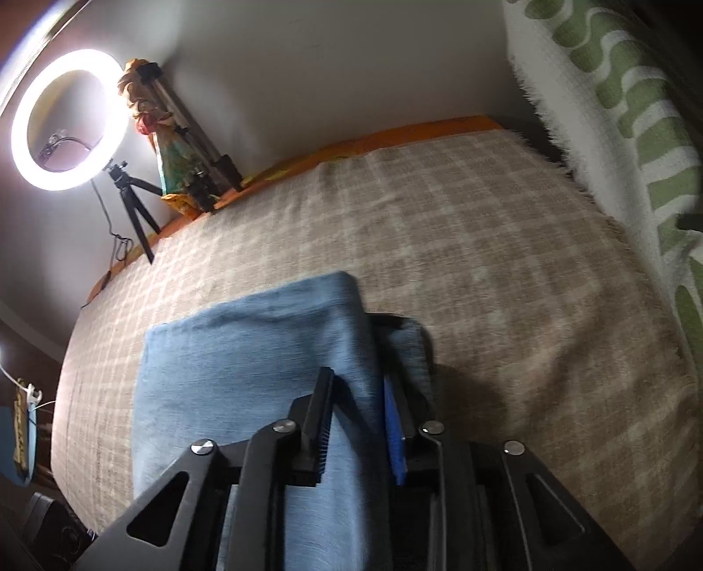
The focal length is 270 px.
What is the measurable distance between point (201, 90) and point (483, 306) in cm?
47.7

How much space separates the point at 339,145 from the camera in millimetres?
389

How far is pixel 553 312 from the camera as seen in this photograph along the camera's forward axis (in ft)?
0.494

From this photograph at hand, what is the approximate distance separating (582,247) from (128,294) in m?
0.648

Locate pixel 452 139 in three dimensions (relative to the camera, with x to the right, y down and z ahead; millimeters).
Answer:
(139, -224, 309)

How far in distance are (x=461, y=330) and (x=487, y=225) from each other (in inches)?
4.15

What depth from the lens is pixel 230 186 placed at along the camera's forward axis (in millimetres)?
414

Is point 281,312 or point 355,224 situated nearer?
point 281,312

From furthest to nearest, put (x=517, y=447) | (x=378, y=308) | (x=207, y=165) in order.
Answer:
(x=207, y=165), (x=378, y=308), (x=517, y=447)

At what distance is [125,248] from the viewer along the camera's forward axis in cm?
45.9

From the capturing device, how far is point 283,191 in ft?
1.155

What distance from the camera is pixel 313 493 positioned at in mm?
102

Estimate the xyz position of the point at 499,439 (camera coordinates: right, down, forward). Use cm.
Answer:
(8.4, 7.9, 12.4)

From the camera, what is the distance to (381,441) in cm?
10.0

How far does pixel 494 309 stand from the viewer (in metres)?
0.169

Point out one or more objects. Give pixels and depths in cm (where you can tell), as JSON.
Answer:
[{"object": "beige checked blanket", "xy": [505, 245], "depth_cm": 19.3}, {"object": "colourful figurine", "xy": [154, 131], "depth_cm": 24.2}, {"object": "lit ring light", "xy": [57, 118]}, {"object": "green-and-white fleecy throw", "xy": [636, 131]}]

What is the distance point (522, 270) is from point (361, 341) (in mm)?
142

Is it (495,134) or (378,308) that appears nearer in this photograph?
(378,308)
